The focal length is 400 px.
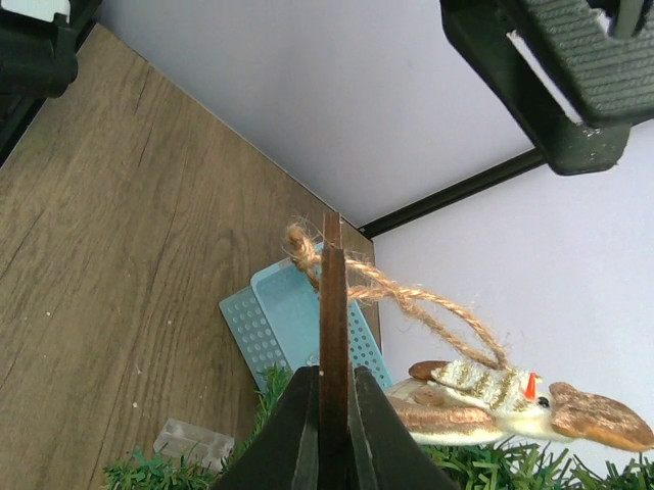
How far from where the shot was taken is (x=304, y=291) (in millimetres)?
706

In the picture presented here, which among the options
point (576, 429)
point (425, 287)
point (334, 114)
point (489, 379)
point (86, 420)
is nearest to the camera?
point (576, 429)

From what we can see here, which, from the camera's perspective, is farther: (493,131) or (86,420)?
(493,131)

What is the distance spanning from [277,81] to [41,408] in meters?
0.595

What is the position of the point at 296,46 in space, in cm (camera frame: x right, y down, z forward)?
(-4.7, -33.1, 65.9)

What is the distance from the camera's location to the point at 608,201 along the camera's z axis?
72.3 cm

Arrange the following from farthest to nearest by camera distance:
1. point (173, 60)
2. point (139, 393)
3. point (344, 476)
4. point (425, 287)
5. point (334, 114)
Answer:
point (425, 287) → point (334, 114) → point (173, 60) → point (139, 393) → point (344, 476)

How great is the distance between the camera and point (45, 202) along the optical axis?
416mm

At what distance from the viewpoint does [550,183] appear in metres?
0.808

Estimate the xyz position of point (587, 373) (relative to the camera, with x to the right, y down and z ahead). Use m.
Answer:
(0.417, 0.204, 0.628)

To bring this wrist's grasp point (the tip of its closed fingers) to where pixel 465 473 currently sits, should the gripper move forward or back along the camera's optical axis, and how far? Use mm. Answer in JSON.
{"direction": "forward", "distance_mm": 92}

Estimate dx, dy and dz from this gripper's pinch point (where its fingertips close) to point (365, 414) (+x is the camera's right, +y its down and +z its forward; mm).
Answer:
(5, -6, -28)

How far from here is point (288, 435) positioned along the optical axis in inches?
2.41

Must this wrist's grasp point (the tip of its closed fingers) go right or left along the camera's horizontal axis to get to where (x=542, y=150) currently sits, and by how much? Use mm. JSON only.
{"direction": "right", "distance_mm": 62}

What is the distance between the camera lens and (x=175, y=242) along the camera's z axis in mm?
531

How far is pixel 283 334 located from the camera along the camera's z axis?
2.058 ft

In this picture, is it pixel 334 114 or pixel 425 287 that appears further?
pixel 425 287

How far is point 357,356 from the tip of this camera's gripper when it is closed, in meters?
0.631

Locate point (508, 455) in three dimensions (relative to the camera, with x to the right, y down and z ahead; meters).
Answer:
(0.087, 0.100, 0.187)

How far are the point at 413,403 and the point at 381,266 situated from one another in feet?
2.684

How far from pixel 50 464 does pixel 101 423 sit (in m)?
0.050

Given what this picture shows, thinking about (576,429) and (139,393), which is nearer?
(576,429)

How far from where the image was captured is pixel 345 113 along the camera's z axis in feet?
2.539

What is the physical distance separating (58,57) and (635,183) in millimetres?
869

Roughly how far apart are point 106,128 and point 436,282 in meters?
0.682

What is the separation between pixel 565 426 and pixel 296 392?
0.415 ft

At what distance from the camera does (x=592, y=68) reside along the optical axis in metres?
0.081
